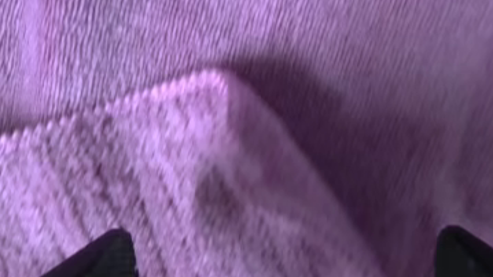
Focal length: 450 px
Lateral shift needed to align the end effector with the cloth located at (455, 6)? Reply in plain English.
Answer: 40 millimetres right.
In the wrist-mounted camera's frame, is an up or a down shift needed to point at the cloth located at (455, 6)? Reply in plain English.
Answer: In the picture, up.
How far off is the cloth located at (455, 6) from whoever took this picture? Reply in plain English.
Answer: The cloth located at (455, 6) sits about 101 millimetres away.
